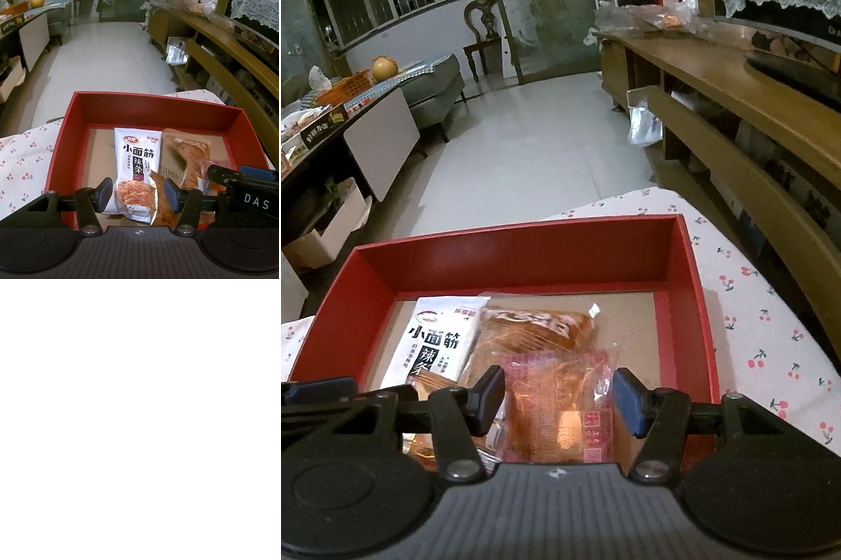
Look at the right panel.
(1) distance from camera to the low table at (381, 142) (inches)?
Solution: 36.3
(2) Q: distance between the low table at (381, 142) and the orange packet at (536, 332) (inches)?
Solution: 42.4
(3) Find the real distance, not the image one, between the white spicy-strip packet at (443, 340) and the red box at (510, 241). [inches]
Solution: 3.6
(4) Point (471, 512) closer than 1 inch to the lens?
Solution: no
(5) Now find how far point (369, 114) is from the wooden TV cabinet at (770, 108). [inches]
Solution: 43.4
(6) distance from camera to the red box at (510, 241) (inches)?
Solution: 9.3
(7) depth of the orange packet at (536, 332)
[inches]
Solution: 8.2
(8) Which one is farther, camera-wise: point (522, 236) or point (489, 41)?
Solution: point (489, 41)
